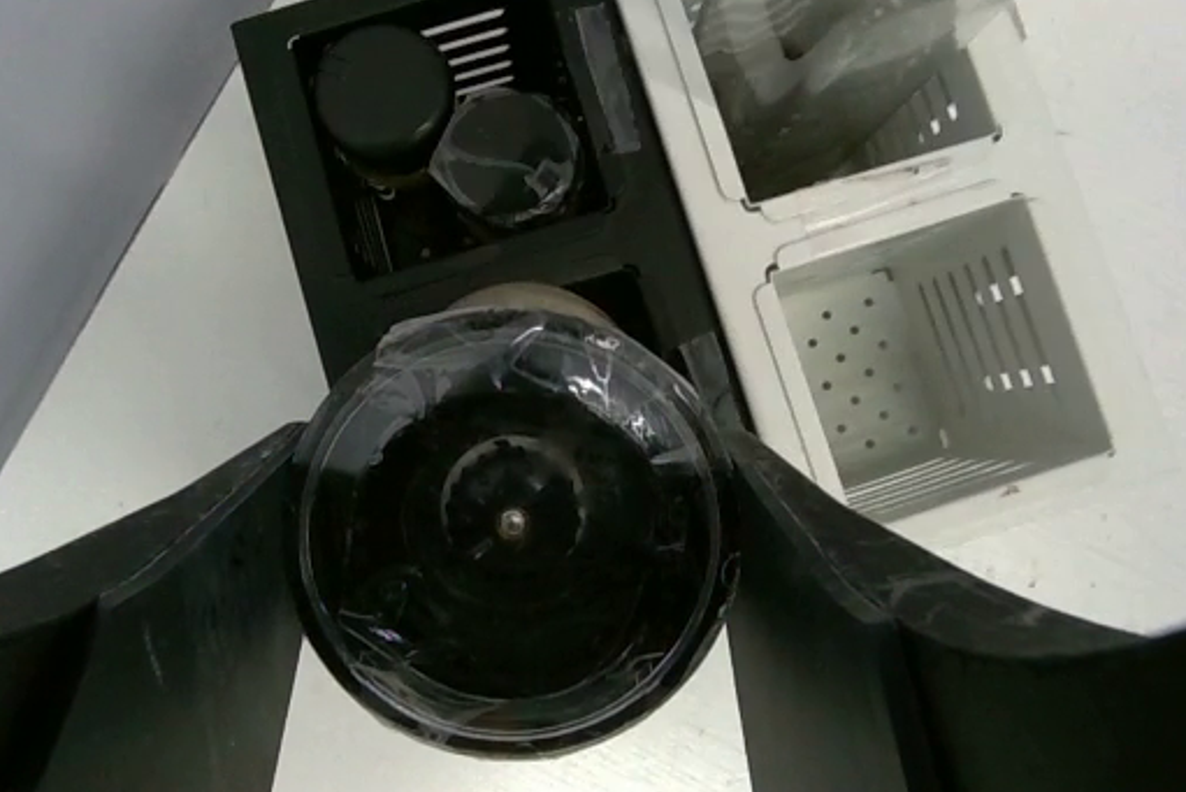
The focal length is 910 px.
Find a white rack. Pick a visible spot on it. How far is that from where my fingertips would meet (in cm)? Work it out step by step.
Where the fingertips would meet: at (518, 448), depth ≈ 14.9 cm
White rack: at (927, 330), depth ≈ 33.9 cm
Ahead = object depth − fingertip depth = 33.9 − 14.9 = 19.0 cm
Right of the fingertips ≈ 14.6 cm
Down from the fingertips ≈ -2.2 cm
Total distance = √(ahead² + right² + down²) = √(19.0² + 14.6² + (-2.2)²) = 24.1 cm
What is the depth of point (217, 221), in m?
0.390
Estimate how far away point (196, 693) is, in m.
0.095
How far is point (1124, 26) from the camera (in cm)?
39.1
